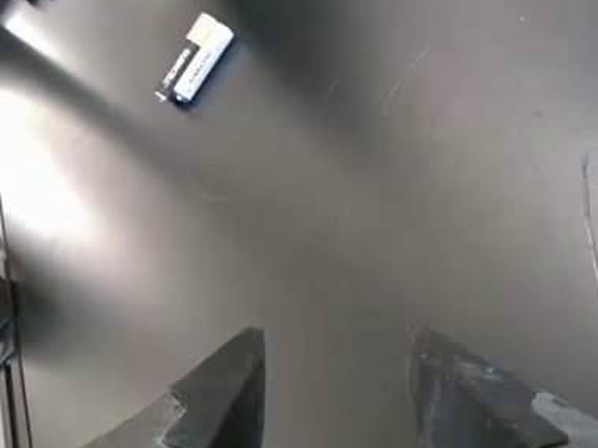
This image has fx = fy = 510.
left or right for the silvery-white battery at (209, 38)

Going by the photo, left.

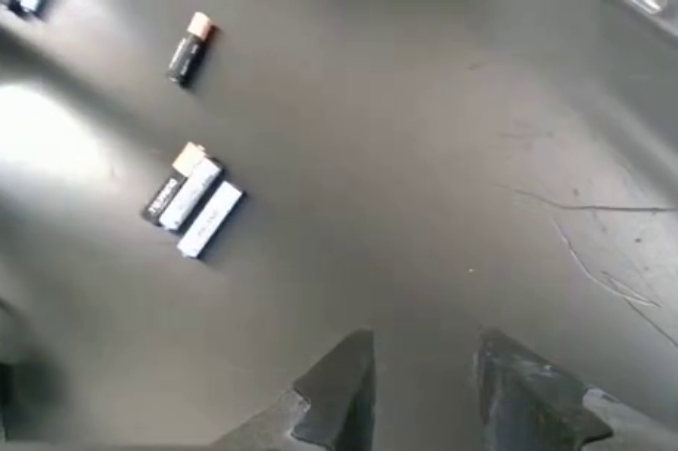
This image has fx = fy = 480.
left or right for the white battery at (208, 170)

Going by the photo, left.

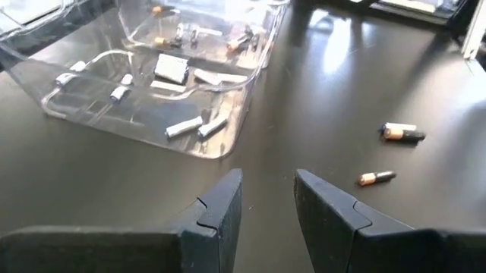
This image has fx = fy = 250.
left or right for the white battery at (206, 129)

Going by the photo, left.

